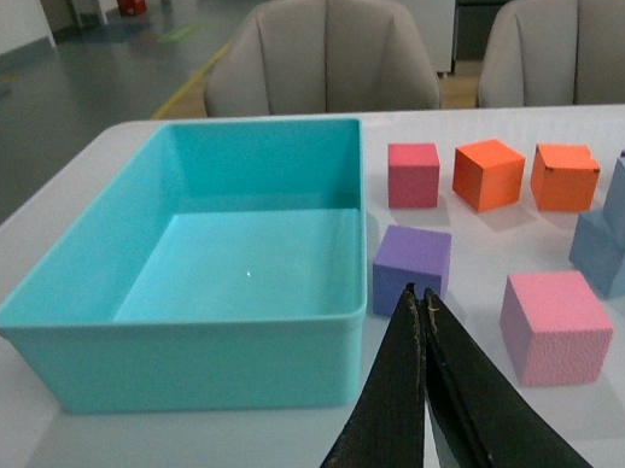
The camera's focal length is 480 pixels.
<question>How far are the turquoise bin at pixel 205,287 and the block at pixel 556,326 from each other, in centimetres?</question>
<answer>Taking depth into account, the turquoise bin at pixel 205,287 and the block at pixel 556,326 are 31.8 centimetres apart.</answer>
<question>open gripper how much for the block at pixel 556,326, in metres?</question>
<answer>To fit around the block at pixel 556,326, the fingers should spread 0.081 metres.</answer>
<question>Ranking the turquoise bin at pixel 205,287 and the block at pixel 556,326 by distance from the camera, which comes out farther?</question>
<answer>Of the two, the turquoise bin at pixel 205,287 and the block at pixel 556,326, the farther is the turquoise bin.</answer>
